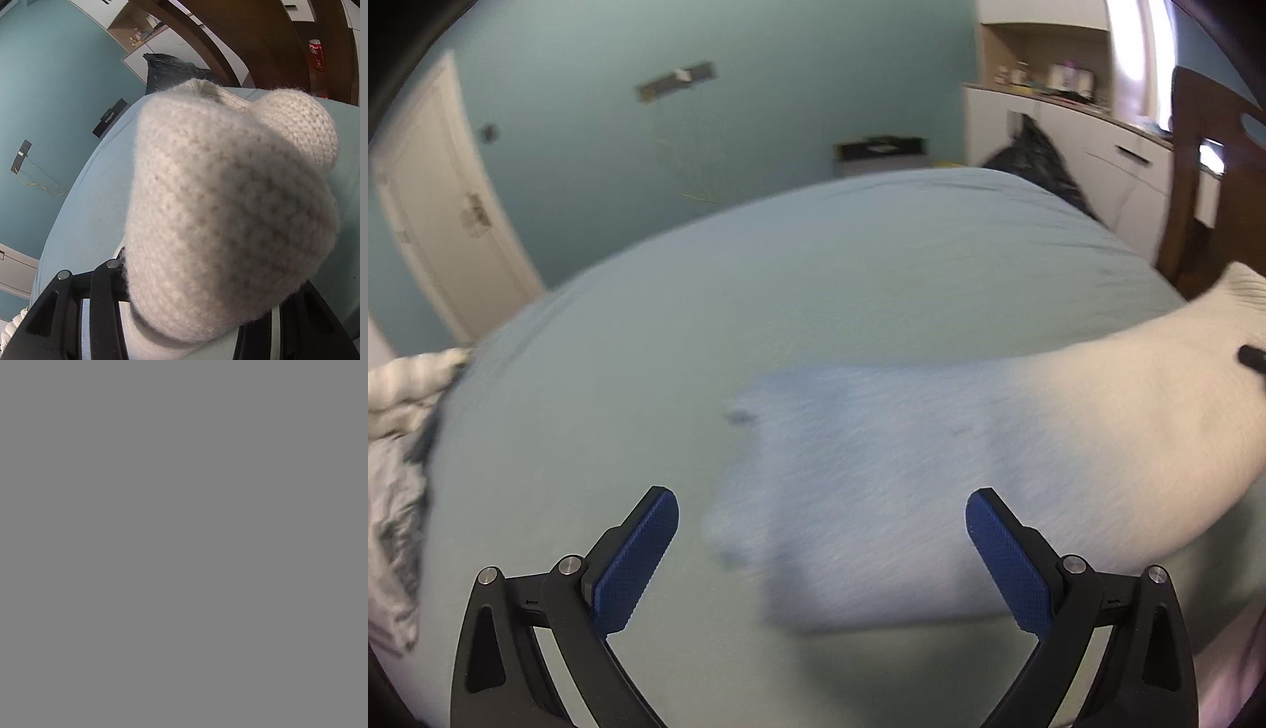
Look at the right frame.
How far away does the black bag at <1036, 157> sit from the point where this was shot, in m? 0.764 meters
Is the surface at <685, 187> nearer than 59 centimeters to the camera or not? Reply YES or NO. NO
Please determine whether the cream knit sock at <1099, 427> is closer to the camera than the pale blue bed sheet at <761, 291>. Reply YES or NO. YES
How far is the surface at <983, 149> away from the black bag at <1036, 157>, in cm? 61.2 centimeters
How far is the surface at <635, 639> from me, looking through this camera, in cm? 12.3 centimeters
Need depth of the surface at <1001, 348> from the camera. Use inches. 8.5 inches
